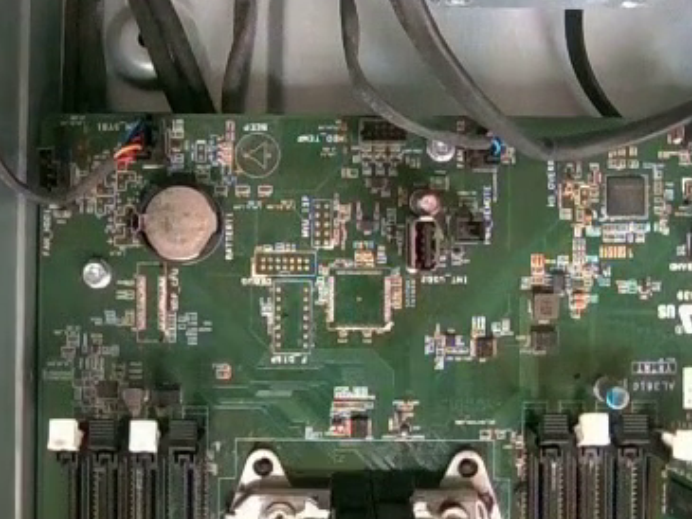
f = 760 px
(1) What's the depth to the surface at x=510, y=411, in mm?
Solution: about 210 mm
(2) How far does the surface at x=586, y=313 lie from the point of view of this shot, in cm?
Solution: about 21.0 cm
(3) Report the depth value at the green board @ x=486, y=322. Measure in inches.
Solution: about 8.2 in
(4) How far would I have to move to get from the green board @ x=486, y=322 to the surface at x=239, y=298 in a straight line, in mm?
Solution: about 68 mm
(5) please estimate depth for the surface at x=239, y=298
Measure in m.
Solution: about 0.207 m
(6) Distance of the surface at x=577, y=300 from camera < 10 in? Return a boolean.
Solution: true
